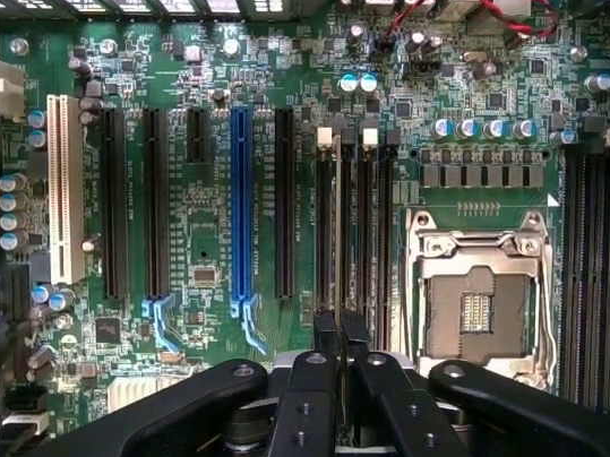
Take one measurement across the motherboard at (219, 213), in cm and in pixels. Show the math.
Physical size: about 27.4 cm
Edge pixels: (5, 229), (578, 188)
Size in the image = sqrt((578 - 5)^2 + (229 - 188)^2) = 574 px
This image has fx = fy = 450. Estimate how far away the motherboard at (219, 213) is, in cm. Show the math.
Depth = focal length * physical size / size in the image = 450 * 27.4 / 574 = 21.5 cm
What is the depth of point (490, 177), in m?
0.214
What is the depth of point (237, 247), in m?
0.209
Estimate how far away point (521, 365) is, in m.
0.220
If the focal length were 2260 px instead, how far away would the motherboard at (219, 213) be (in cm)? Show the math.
Depth = focal length * physical size / size in the image = 2260 * 27.4 / 574 = 107.9 cm
